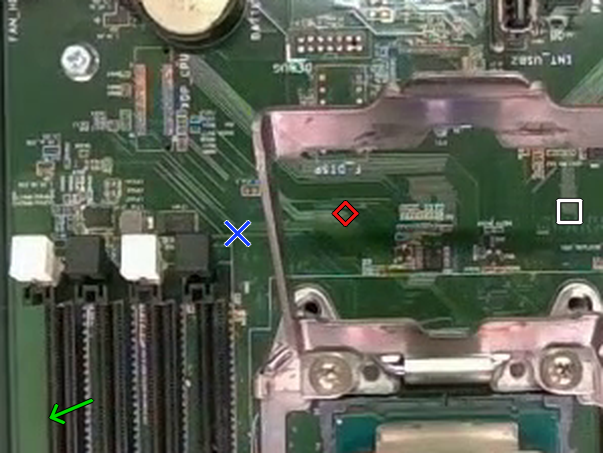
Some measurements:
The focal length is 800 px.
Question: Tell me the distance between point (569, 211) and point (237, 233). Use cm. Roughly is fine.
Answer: 7

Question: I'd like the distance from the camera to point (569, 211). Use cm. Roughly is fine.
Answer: 16

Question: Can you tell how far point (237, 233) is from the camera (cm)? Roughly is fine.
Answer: 17

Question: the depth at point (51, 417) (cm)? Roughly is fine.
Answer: 17

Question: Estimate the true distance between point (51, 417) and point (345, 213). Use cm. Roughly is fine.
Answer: 7

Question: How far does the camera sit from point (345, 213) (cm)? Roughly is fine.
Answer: 17

